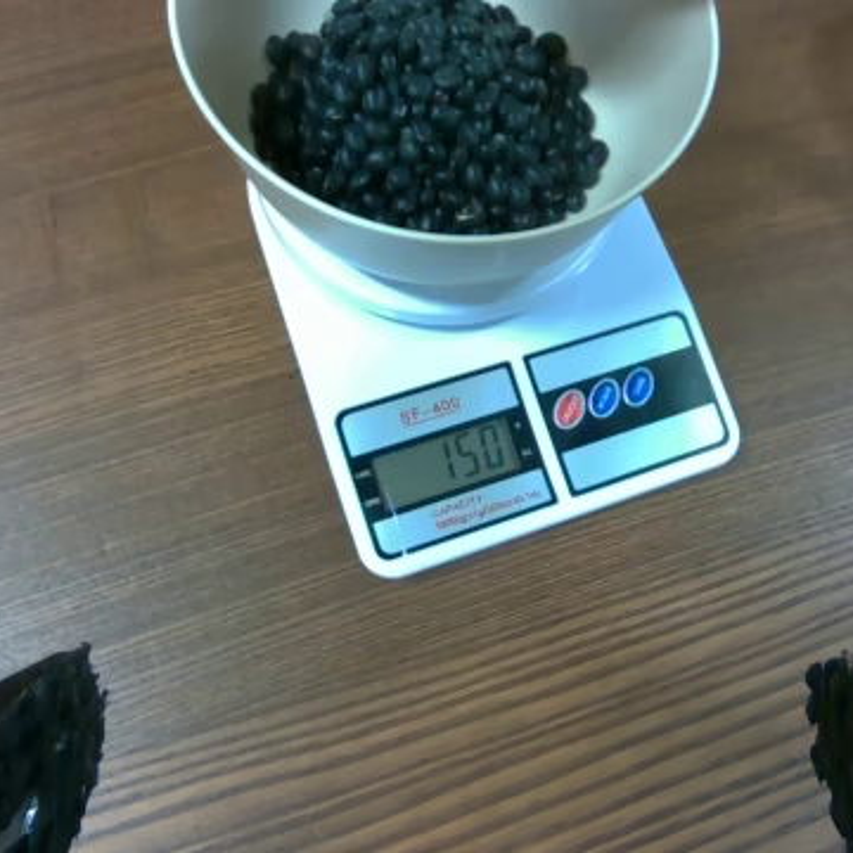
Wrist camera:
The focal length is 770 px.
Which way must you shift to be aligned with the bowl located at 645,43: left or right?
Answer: right
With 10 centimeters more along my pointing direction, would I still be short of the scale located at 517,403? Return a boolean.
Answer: true
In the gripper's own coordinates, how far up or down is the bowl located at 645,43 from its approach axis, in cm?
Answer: up 7.5 centimeters
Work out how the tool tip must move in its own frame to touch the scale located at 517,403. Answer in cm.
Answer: right 1.6 centimeters, down 4.5 centimeters, forward 19.0 centimeters
